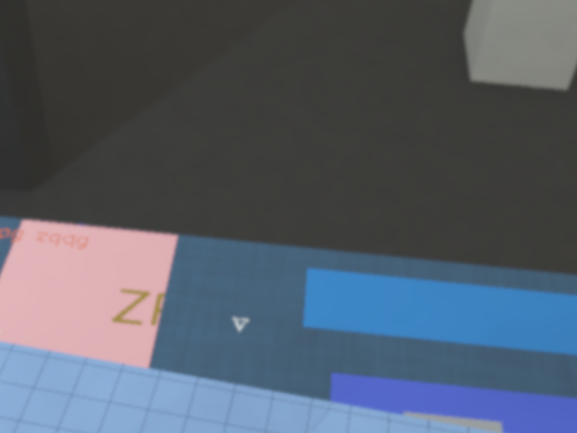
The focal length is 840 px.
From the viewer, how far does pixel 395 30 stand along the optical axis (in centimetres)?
216.4

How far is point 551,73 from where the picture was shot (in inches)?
78.65

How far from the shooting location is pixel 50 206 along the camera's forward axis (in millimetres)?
1614

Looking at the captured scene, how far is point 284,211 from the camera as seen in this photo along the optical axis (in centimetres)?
165.5

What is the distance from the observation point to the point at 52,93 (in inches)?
73.68

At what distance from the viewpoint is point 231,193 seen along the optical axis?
1681 mm

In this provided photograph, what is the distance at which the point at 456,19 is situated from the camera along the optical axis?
87.64 inches
